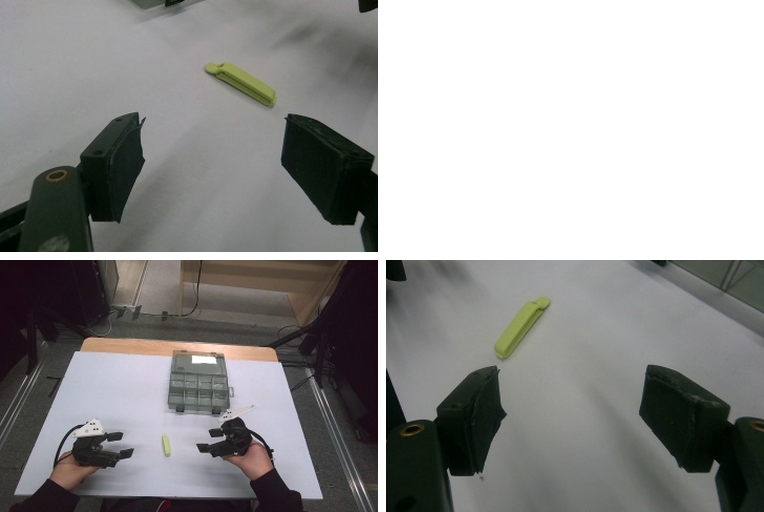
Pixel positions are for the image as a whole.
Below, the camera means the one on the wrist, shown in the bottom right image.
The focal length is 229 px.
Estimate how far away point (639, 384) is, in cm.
15.7
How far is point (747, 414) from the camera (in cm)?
13.1
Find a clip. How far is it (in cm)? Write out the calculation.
Position in the image: (519, 327)
Endpoints: (496, 356), (543, 295)
Apparent span = sqrt((543 - 496)**2 + (356 - 295)**2) = 77 px
Real span ~ 7.0 cm
Depth = focal length * real span / apparent span = 229 * 7.0 / 77 = 20.8 cm
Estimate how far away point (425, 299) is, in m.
0.267
